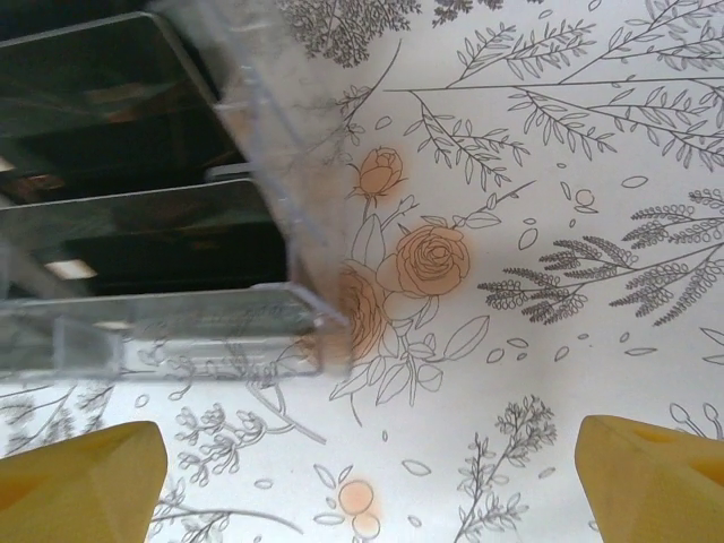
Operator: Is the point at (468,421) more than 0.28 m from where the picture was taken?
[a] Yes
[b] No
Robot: b
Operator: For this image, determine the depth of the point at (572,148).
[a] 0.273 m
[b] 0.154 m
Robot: b
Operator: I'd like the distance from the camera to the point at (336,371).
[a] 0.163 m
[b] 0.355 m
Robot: a
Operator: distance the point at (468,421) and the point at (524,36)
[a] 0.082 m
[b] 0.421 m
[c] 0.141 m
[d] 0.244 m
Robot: c
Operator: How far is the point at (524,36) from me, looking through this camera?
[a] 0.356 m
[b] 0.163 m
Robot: b
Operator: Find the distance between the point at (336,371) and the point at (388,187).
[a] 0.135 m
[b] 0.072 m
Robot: b
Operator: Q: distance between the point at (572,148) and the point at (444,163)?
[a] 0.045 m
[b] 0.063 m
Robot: a
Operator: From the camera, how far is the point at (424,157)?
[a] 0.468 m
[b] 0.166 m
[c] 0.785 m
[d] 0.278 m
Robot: b
